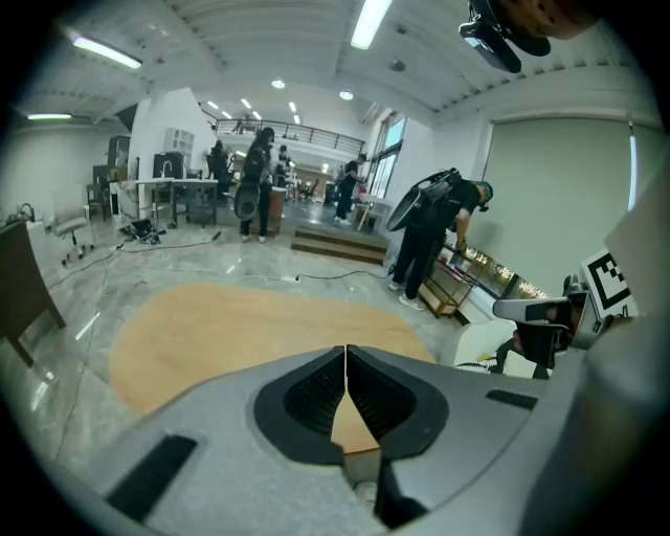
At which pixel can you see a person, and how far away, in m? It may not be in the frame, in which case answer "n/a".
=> (436, 240), 1.24 m
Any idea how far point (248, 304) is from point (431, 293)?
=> Approx. 1.69 m
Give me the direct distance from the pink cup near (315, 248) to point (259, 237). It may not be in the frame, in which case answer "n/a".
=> n/a
